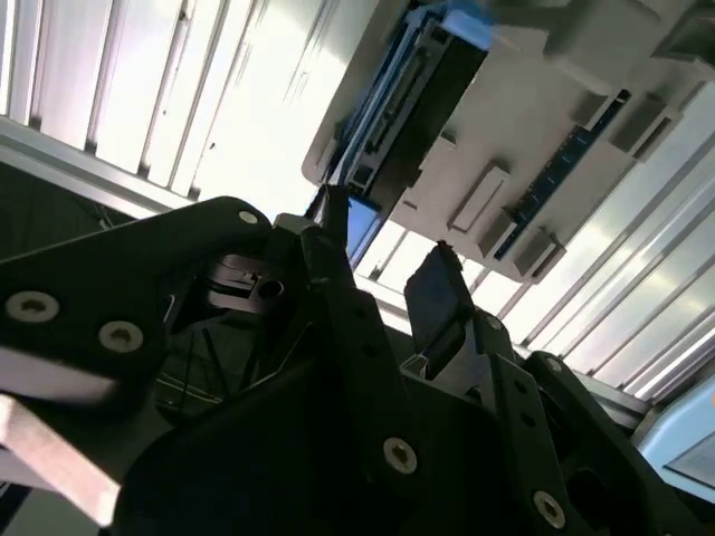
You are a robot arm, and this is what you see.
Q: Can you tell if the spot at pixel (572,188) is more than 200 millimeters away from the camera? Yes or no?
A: Yes
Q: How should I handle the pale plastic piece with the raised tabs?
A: Grip it by a solid edge and avoid pushing sideways on the raised tabs.
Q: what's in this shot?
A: A black robot gripper reaches toward a pale plastic fixture with blue and black parts, over a ribbed silvery metal surface.
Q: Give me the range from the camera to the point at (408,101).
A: ~157 millimeters
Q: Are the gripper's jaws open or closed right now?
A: They're open, with a clear gap between the two fingertips.
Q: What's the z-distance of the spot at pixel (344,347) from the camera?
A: ~78 millimeters
